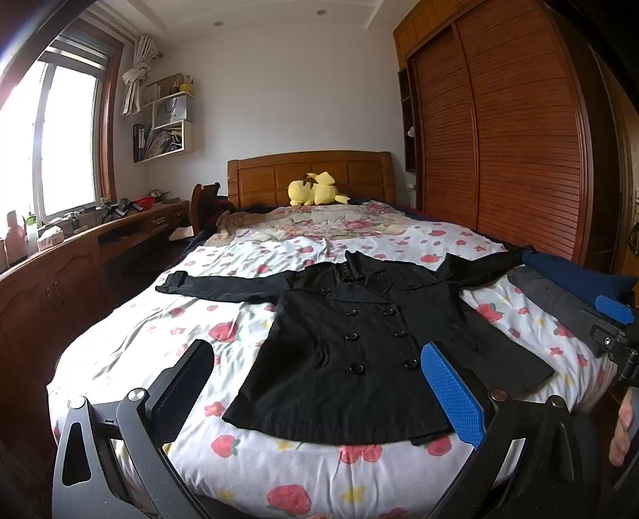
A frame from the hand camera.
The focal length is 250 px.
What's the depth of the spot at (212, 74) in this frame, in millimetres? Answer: about 1527 millimetres
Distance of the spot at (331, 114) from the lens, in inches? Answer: about 68.4 inches
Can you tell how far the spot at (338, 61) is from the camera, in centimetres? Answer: about 155.4 centimetres
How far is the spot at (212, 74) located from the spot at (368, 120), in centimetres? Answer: about 143.9 centimetres
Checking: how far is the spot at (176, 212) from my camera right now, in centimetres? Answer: about 150.5 centimetres
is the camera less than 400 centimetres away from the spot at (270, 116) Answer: yes
